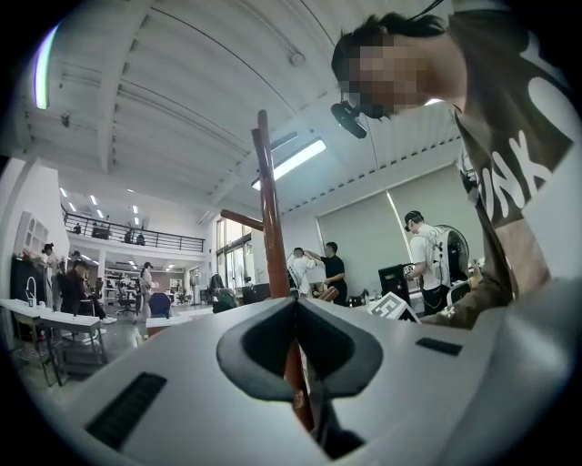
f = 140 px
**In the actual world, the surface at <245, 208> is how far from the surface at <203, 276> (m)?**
4.46 m

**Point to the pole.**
<270, 218>

